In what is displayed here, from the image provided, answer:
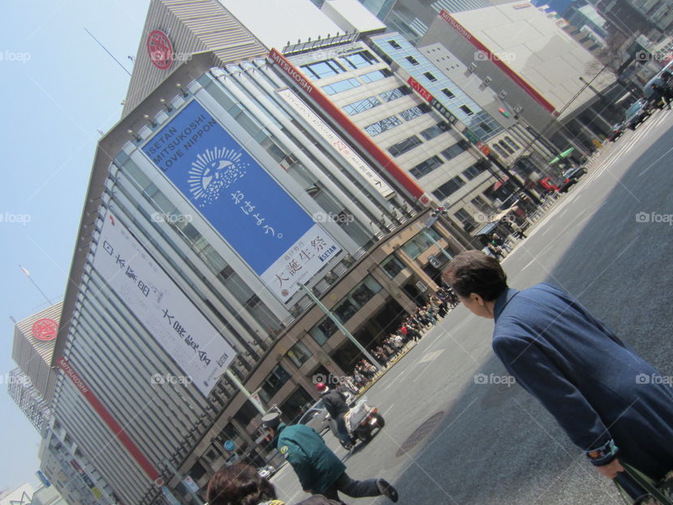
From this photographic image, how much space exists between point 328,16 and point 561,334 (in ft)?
260

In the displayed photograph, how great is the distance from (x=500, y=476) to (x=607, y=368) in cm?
305

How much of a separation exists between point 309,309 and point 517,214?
87.0 feet

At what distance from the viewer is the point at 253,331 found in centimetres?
4162

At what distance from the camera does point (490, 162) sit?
6059cm

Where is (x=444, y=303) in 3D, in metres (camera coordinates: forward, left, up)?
(33.22, -7.28, -3.45)

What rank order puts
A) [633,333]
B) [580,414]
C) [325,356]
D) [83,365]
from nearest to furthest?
[580,414] < [633,333] < [325,356] < [83,365]

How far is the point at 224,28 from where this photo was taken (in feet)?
186

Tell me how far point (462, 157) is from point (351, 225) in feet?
76.7

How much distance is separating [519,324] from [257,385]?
1562 inches

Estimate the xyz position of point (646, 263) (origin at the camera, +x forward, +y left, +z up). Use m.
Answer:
(7.25, -4.48, -0.17)

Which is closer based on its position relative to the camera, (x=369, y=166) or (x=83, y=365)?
(x=369, y=166)

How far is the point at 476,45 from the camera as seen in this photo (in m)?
81.5

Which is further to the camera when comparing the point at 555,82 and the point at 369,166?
the point at 555,82

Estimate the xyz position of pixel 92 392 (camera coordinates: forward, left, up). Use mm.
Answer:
(70155, 36007, -20609)

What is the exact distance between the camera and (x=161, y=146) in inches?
1824

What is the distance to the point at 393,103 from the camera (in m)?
57.0

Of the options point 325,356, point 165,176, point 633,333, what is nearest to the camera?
point 633,333

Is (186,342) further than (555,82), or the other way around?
(555,82)

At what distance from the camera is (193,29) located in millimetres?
53699

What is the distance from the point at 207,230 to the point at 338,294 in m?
13.3

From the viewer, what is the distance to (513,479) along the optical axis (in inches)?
192

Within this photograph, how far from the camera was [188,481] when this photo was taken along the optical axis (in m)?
47.6
